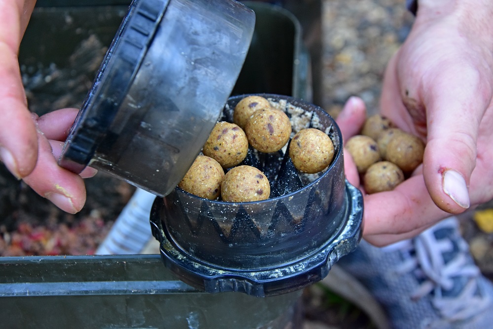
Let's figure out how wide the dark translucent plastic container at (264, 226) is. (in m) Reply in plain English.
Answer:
Roughly 0.066 metres.
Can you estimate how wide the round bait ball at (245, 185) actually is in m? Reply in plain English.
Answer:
About 0.017 metres across.
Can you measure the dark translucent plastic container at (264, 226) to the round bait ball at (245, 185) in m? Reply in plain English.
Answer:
They're about 0.018 metres apart.
